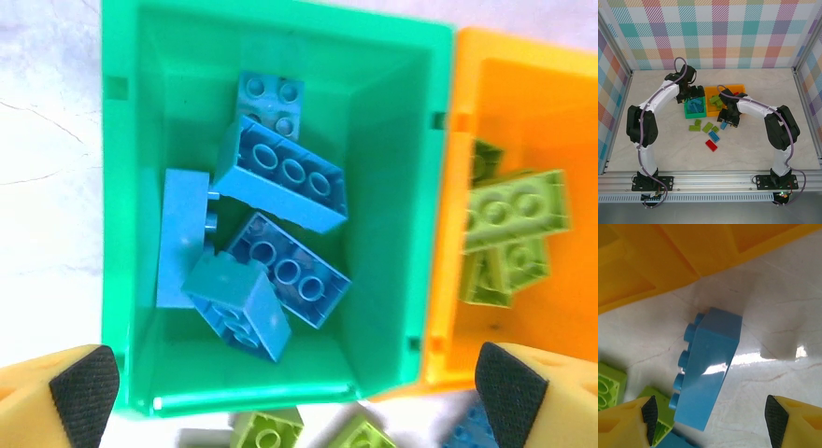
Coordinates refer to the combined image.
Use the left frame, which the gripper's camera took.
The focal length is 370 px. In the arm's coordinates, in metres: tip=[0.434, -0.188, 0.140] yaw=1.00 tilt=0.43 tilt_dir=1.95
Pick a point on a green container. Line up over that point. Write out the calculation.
Green container: pixel (392, 140)
Where the gripper would land: (259, 299)
Error right in the image ≈ 0.060 m
Error up in the image ≈ 0.064 m
Image right, in the arm's axes = (cos(yaw), sin(yaw)) = (cos(1.00), sin(1.00)) = (0.540, 0.841)
Image up, in the arm's axes = (-sin(yaw), cos(yaw)) = (-0.841, 0.540)
Move = error right × image right + error up × image up = 0.060 × (0.540, 0.841) + 0.064 × (-0.841, 0.540) = (-0.021, 0.085) m
Goal = tip + move = (0.434, -0.188) + (-0.021, 0.085) = (0.413, -0.103) m
Distance to move = √((-0.021)² + 0.085²) = 0.088 m
Lined up already (within 0.02 m)? 0.088 ≥ 0.02, so no
